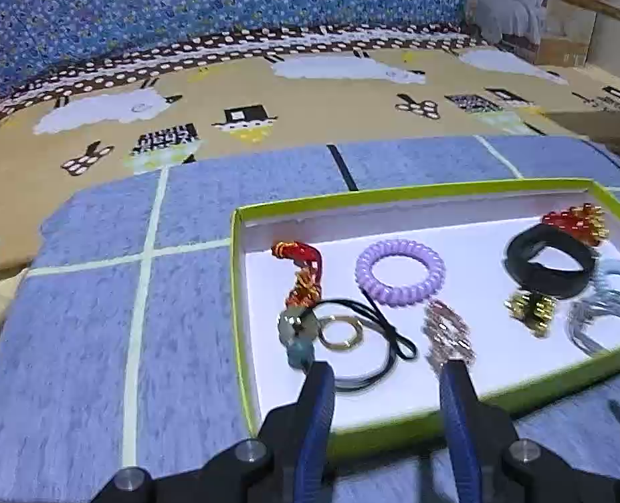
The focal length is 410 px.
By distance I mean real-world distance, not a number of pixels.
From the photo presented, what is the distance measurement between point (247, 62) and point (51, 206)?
2.202 ft

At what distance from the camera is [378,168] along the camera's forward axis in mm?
346

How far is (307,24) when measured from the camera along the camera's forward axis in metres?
1.22

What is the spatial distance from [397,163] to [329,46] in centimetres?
89.7

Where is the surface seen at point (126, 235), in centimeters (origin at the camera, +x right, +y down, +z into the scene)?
(-13.9, -1.3, 28.6)

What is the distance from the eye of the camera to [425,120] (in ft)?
2.04

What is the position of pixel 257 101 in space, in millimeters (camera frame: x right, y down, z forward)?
(-103, -270, 708)

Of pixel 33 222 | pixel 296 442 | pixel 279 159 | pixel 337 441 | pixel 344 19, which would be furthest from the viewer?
pixel 344 19

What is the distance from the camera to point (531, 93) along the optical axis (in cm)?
79.3

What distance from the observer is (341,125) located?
1.998 ft

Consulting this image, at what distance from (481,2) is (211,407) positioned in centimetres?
151.1

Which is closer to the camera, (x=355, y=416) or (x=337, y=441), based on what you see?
(x=337, y=441)

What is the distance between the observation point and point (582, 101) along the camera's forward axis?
0.78 m

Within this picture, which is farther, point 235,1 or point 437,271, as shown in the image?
point 235,1

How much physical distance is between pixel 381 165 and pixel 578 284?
0.19 metres

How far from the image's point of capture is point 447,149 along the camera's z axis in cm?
37.4

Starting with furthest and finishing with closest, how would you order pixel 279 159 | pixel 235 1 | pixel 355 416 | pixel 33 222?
1. pixel 235 1
2. pixel 33 222
3. pixel 279 159
4. pixel 355 416

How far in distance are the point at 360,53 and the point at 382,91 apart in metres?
0.36

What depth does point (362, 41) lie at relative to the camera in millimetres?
1133

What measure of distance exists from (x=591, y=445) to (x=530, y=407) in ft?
0.12

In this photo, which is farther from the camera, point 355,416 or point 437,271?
point 437,271

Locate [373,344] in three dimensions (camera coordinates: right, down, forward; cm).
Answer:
(3.1, 4.7, 20.1)

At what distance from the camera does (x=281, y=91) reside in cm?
75.6
